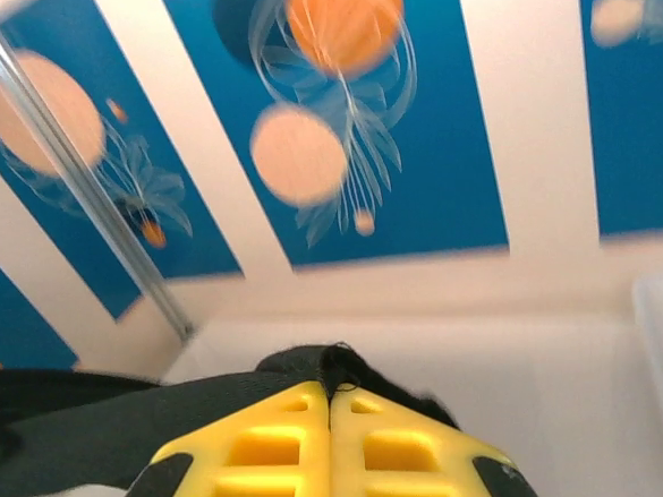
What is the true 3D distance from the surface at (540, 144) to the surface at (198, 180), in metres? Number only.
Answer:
0.593
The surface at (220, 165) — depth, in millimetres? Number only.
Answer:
813
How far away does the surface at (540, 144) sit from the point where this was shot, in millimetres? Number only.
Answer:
603
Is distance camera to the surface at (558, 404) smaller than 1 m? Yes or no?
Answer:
Yes.
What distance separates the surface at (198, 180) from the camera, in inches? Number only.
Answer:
33.5
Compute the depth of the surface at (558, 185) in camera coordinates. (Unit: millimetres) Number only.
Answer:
626
